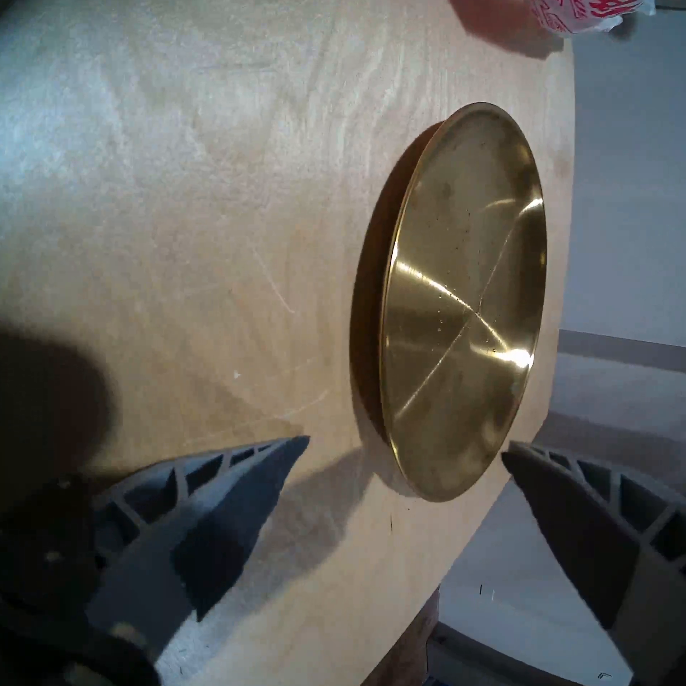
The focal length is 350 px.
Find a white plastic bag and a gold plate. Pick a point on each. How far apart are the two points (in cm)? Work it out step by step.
White plastic bag: pixel (560, 12), depth: about 19.8 cm
Gold plate: pixel (464, 289), depth: about 19.7 cm
Gap across the image: about 21.9 cm
Depth gap = 19.8 - 19.7 = 0.1 cm
Distance = sqrt(gap across the image^2 + depth gap^2) = sqrt(21.9^2 + 0.1^2) = 21.9 cm
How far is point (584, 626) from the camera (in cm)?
170.4
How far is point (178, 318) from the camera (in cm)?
7.7
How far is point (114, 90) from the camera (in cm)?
5.5
